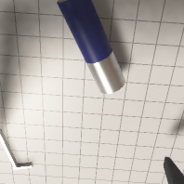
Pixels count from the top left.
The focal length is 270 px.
Input: How far is the hex key located at (10, 153) from where the picture was taken?
Output: 17.5 centimetres
Input: Depth to the battery located at (92, 40), please.
Output: 11.6 centimetres
Input: Along the viewing direction, how far away is the spot at (157, 61)?
Output: 13.7 centimetres
Input: From the camera's point of view, which is nearer: the spot at (127, 124) or the spot at (166, 21)?
Output: the spot at (166, 21)
Input: What depth would a depth sensor at the camera report for the spot at (181, 147)?
Output: 17.1 centimetres
Input: Please tell me the depth of the spot at (165, 95) as seen from the camera.
Output: 14.9 centimetres
Input: Checking: how far is the spot at (56, 157) from my camera right now?
Output: 17.9 centimetres
